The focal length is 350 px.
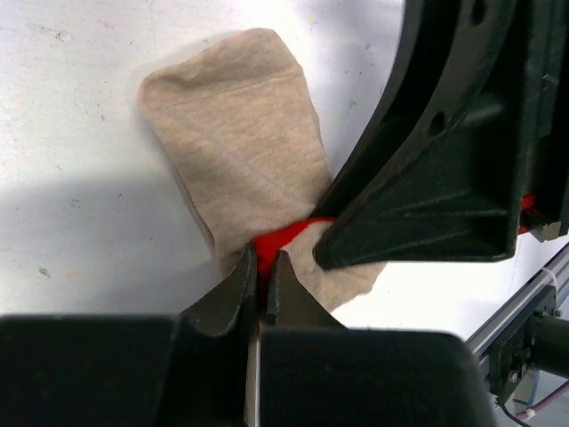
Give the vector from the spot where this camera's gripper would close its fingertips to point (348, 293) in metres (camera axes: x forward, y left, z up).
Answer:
(0.022, -0.038, -0.020)

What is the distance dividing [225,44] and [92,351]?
5.45 inches

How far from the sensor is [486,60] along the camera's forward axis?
3.77 inches

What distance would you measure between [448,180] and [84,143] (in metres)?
0.13

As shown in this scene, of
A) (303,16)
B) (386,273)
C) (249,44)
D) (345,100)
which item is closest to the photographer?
(249,44)

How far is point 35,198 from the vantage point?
0.363ft

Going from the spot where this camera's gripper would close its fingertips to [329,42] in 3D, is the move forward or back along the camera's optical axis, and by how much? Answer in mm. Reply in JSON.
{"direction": "forward", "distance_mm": 40}

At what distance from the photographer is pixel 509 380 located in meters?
0.37

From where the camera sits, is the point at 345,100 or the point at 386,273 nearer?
the point at 345,100

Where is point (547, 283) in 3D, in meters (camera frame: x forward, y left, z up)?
(0.468, -0.360, -0.092)

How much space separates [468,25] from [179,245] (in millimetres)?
125

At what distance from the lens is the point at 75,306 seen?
120mm

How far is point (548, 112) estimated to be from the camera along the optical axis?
0.339 ft

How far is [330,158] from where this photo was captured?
7.64 inches

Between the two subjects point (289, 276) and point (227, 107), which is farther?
point (227, 107)

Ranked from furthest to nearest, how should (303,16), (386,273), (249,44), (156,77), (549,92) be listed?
1. (386,273)
2. (303,16)
3. (249,44)
4. (156,77)
5. (549,92)

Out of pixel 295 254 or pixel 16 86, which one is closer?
pixel 16 86

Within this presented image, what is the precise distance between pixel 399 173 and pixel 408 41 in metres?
0.06

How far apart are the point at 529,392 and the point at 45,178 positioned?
548mm

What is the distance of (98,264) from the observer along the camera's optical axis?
4.86 inches

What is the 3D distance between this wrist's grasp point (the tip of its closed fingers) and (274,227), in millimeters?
16

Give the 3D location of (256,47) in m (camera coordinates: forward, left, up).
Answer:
(0.153, 0.012, 0.074)

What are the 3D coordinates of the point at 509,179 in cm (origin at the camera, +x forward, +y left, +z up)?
(12.0, -7.9, 1.3)

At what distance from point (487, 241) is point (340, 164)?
0.09m

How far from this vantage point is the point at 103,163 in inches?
4.82

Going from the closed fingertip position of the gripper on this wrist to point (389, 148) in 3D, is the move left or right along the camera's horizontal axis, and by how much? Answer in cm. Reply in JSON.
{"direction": "right", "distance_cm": 5.4}

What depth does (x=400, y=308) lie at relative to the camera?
0.813 ft
